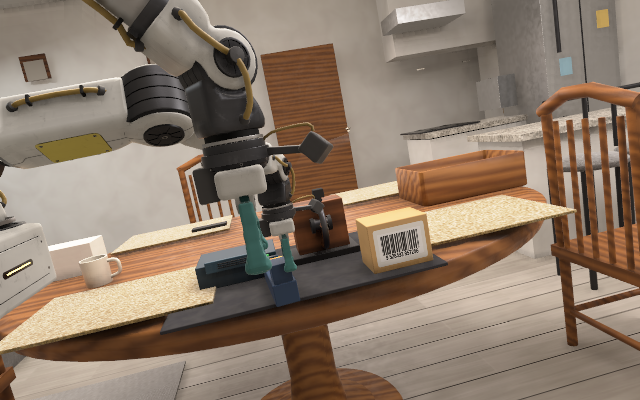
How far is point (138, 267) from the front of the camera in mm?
1454

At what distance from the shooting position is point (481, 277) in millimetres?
2772

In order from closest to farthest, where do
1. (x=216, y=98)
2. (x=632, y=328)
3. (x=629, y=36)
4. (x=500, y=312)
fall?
(x=216, y=98) < (x=632, y=328) < (x=500, y=312) < (x=629, y=36)

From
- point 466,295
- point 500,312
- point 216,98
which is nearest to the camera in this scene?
point 216,98

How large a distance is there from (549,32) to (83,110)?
414.3 cm

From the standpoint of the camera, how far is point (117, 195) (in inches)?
192.73

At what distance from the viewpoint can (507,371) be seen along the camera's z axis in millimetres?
1780

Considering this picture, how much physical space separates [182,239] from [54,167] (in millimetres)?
3883

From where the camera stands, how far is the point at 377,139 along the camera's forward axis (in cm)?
531.3

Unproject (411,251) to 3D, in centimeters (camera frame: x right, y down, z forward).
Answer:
(20.4, 11.5, 94.5)

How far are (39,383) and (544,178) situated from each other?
3.37 meters

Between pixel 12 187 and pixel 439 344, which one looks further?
pixel 12 187

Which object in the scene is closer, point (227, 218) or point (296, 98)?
point (227, 218)

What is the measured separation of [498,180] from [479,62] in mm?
4174

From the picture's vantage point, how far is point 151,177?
493.1 centimetres

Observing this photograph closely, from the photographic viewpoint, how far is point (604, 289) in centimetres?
231.2

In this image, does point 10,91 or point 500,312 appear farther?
point 10,91

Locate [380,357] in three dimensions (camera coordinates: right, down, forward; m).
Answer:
(0.294, 0.765, 2.064)

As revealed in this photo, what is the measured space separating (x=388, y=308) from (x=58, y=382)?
1.96m

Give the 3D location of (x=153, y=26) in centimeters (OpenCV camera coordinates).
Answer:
(-14.1, -14.7, 35.9)

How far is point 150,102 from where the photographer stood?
51.6cm

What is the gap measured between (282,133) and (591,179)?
12.350ft

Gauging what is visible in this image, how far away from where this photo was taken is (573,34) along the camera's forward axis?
373.6 cm
